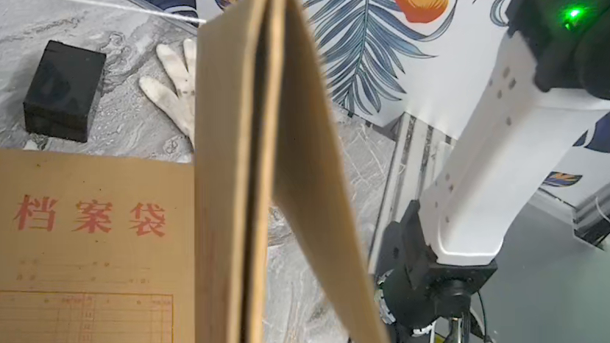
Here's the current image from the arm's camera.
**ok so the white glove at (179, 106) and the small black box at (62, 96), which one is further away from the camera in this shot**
The white glove.

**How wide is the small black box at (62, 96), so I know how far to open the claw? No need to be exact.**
7 cm.

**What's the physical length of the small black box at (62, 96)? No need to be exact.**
11 cm.

